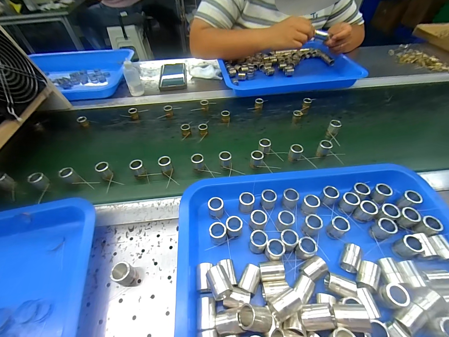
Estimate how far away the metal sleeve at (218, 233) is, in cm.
29.6
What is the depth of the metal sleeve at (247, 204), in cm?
32.5
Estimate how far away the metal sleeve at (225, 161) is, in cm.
40.3
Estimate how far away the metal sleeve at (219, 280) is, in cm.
24.9
